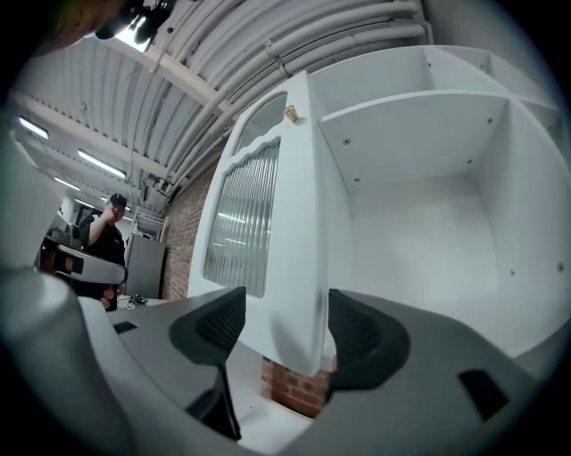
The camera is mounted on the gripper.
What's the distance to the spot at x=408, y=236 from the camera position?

The camera is 0.250 m from the spot at x=408, y=236.

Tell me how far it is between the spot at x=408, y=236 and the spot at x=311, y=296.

Looks like 0.296 m.

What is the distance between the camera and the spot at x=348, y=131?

0.187 m from the camera.

